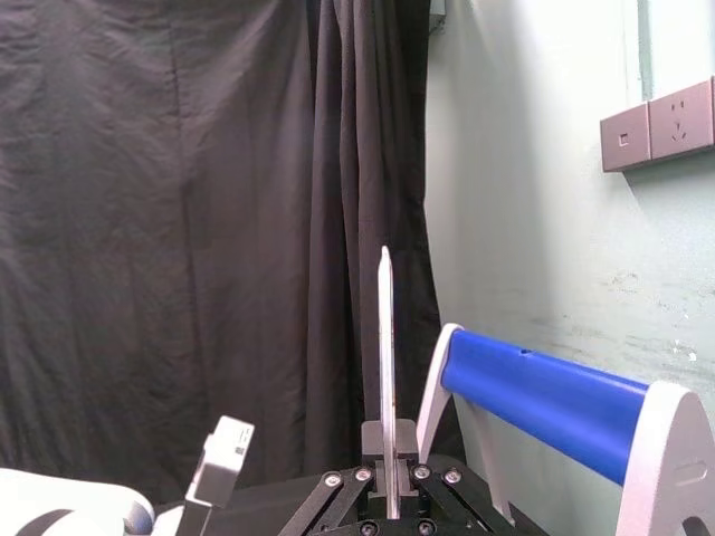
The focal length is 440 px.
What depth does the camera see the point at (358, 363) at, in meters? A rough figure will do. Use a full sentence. The depth of the point at (358, 363) is 1.1 m.
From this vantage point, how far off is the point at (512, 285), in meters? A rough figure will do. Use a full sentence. The point at (512, 285) is at a depth of 1.0 m.
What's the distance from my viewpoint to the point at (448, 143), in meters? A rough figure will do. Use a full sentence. Relative to the camera, the point at (448, 143) sits at a depth of 1.2 m.
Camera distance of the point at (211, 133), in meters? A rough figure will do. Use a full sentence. The point at (211, 133) sits 1.2 m from the camera.
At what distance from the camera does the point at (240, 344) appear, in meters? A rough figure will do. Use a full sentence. From the lens, the point at (240, 344) is about 1.2 m away.
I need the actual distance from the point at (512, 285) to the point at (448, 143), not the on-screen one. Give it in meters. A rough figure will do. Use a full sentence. A string stretched from the point at (512, 285) to the point at (448, 143) would measure 0.5 m.
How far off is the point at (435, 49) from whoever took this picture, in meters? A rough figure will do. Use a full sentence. In this image, the depth of the point at (435, 49) is roughly 1.3 m.
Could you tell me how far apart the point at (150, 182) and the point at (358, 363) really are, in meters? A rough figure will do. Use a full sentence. Measured in 3D, the distance from the point at (150, 182) to the point at (358, 363) is 0.8 m.
